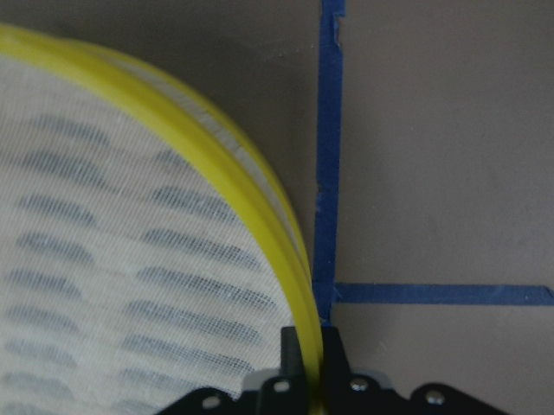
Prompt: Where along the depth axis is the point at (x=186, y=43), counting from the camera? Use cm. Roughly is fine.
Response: 16cm

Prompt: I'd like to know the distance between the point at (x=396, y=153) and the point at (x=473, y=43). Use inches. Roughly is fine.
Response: 2in

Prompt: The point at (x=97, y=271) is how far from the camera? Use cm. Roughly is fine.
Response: 17cm

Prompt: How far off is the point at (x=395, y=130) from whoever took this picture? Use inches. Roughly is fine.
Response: 7in

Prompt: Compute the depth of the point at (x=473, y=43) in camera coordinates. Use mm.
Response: 159mm

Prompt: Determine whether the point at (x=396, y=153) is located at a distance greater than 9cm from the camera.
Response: yep

